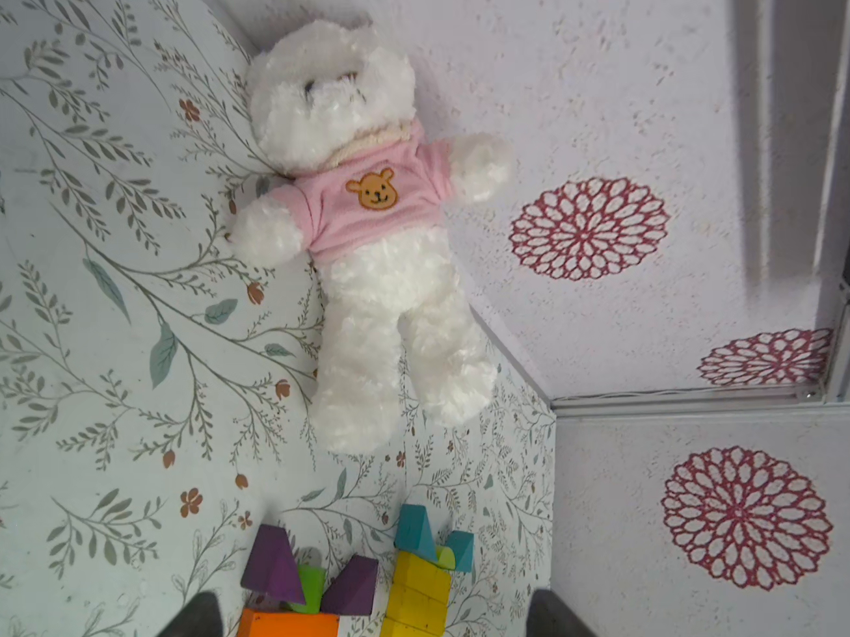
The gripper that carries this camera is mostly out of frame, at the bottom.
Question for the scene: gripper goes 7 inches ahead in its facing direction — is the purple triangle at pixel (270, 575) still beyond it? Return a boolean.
false

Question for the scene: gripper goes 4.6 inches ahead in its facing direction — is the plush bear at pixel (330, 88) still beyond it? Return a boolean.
true

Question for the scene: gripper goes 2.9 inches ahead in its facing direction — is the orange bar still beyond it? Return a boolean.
true

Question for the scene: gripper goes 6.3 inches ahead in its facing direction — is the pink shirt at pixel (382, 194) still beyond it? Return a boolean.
true

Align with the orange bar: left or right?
left

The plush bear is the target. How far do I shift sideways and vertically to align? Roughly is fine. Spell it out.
left: one inch / up: four inches

